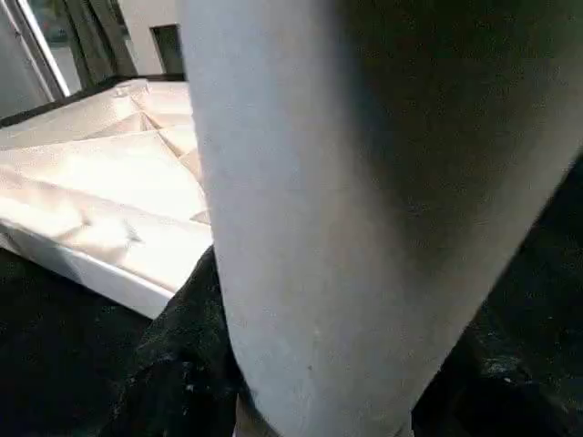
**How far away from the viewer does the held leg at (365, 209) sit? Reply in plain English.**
44 millimetres, roughly.

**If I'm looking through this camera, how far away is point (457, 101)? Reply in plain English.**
Roughly 36 millimetres from the viewpoint.

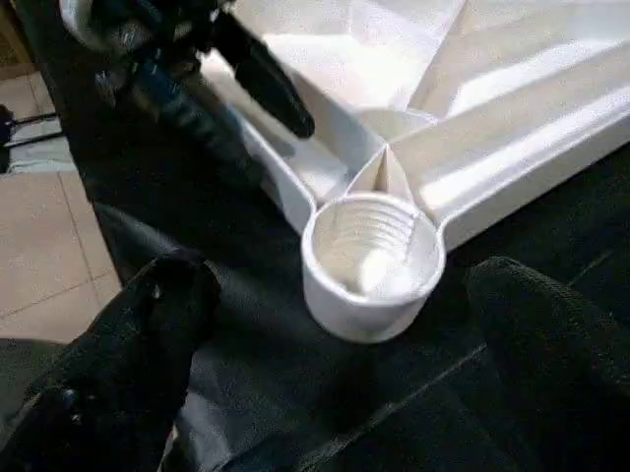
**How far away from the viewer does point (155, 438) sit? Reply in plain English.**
66 millimetres, roughly.

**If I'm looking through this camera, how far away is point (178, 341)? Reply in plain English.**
Roughly 75 millimetres from the viewpoint.

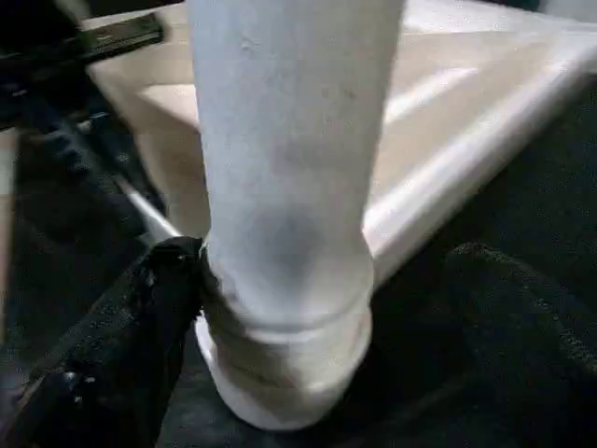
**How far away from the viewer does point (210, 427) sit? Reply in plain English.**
140 millimetres, roughly.

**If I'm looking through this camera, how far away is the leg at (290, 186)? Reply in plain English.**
Roughly 60 millimetres from the viewpoint.

